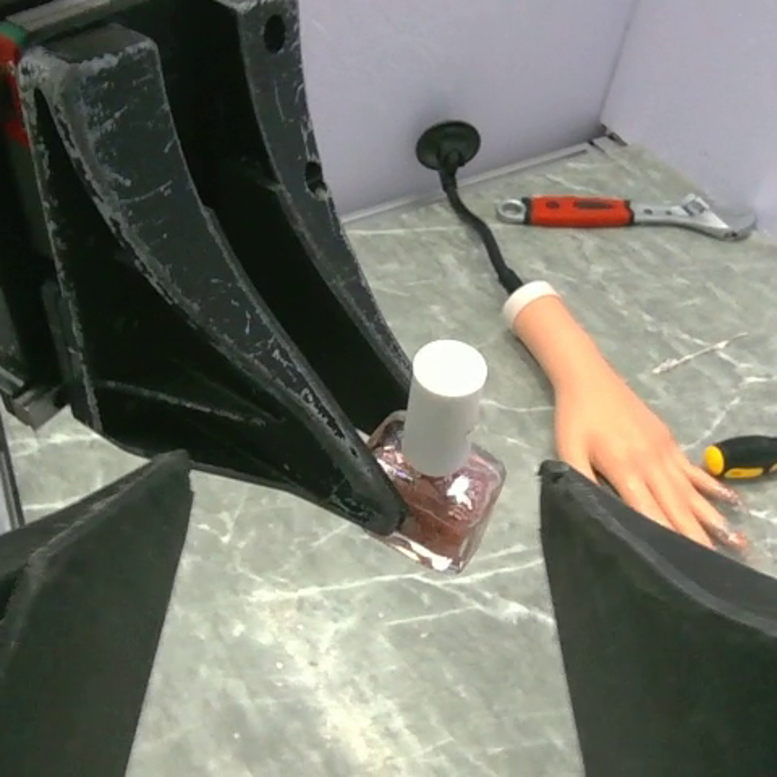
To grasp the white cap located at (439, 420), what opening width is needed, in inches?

0.6 inches

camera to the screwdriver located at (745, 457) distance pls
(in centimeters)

49.4 centimeters

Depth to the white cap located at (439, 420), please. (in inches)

5.9 inches

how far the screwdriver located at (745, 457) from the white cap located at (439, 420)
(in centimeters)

42.1 centimeters

